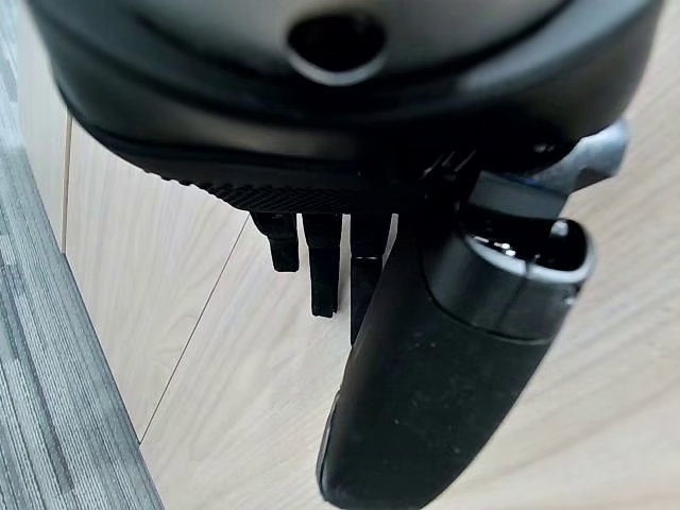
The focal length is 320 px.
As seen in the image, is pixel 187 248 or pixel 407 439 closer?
pixel 407 439

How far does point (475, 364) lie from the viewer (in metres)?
0.062

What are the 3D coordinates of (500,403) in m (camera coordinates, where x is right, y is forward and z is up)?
(0.030, 0.066, -0.028)

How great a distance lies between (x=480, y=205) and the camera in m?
0.057

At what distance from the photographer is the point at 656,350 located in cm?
9.0

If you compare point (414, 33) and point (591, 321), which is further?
point (591, 321)

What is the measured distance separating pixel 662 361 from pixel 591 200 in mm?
49

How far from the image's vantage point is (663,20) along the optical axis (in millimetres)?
76

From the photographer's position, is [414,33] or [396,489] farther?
[396,489]

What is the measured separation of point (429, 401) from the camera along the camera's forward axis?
6.9 centimetres

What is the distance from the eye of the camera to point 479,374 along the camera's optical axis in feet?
0.207

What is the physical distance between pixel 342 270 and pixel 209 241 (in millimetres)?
123

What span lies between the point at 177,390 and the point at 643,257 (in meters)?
0.410

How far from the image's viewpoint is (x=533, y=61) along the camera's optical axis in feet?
0.143

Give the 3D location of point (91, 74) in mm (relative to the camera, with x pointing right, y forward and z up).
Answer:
(-37, 46, 27)

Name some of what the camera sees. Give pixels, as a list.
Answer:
- door panel [214, 361]

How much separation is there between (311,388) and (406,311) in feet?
0.554

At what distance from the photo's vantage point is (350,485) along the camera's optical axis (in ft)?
0.293
